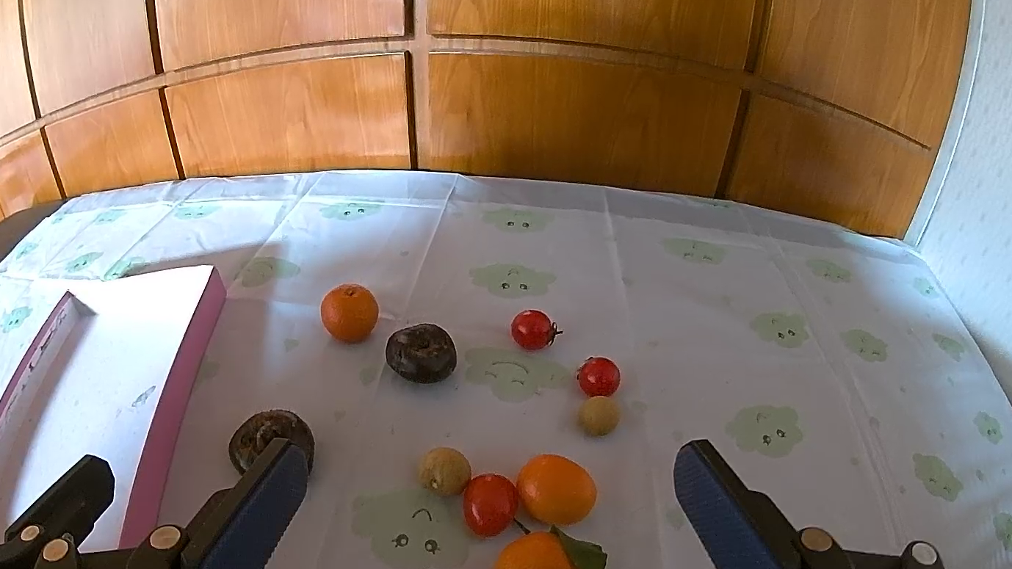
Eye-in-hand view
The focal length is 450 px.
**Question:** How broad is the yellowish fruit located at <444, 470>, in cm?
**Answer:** 2.6 centimetres.

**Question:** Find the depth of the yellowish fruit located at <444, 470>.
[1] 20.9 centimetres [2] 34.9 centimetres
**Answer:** 1

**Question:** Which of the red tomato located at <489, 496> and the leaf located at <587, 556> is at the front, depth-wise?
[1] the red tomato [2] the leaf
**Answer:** 2

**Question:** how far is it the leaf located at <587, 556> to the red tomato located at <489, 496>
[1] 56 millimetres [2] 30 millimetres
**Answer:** 1

